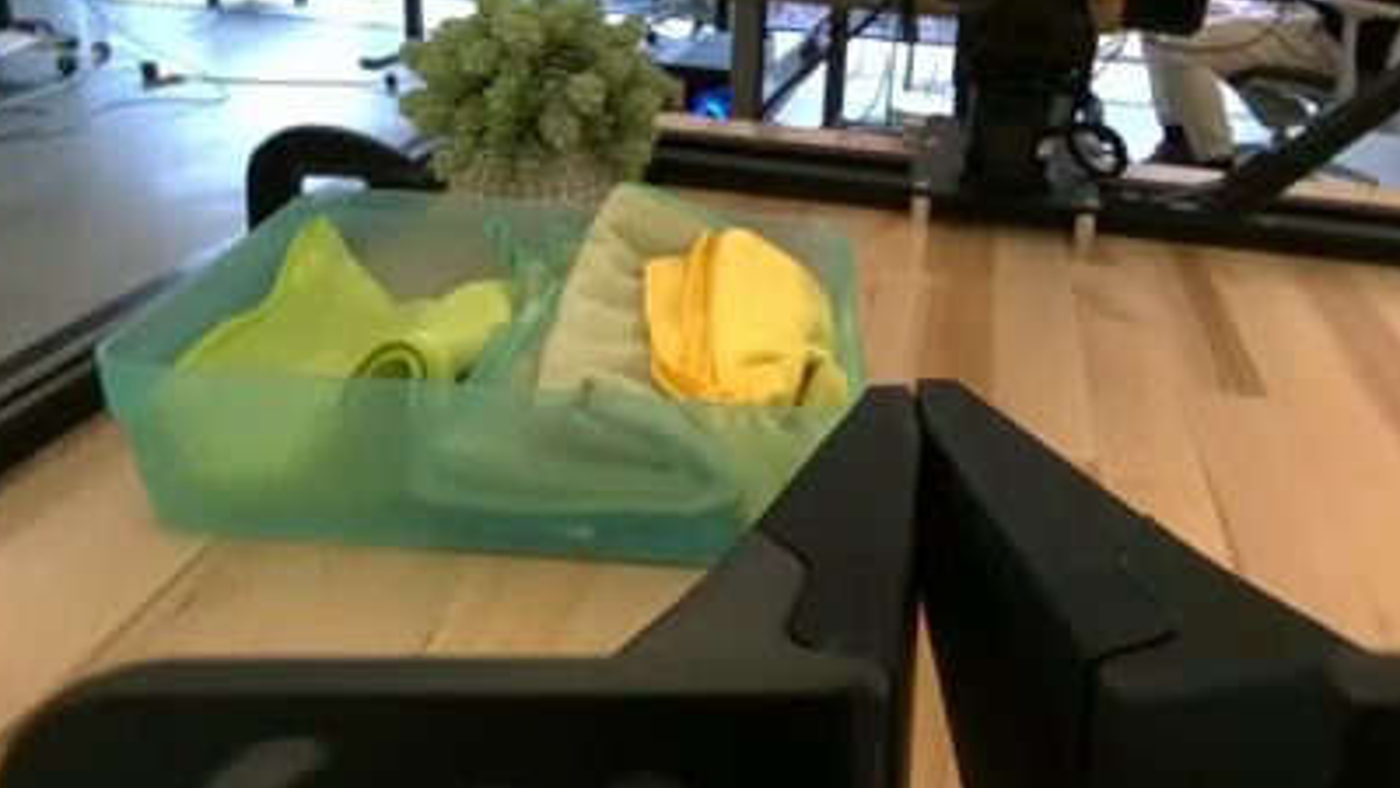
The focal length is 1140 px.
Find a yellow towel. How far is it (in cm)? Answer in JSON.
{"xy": [740, 323], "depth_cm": 42.7}
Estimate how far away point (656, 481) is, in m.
0.367
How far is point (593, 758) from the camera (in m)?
0.035
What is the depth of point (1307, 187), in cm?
78.6
